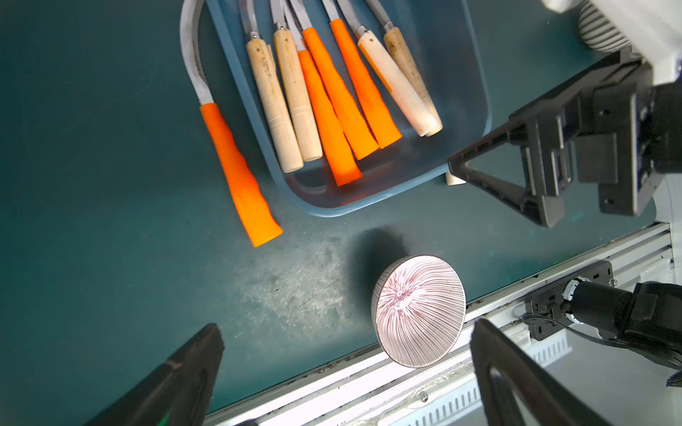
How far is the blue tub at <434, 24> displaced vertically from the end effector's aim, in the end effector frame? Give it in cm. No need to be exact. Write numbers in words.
up by fourteen centimetres

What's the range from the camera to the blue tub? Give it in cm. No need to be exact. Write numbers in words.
twenty-seven centimetres

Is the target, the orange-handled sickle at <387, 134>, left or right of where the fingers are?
right

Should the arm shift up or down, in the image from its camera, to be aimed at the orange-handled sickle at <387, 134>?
up

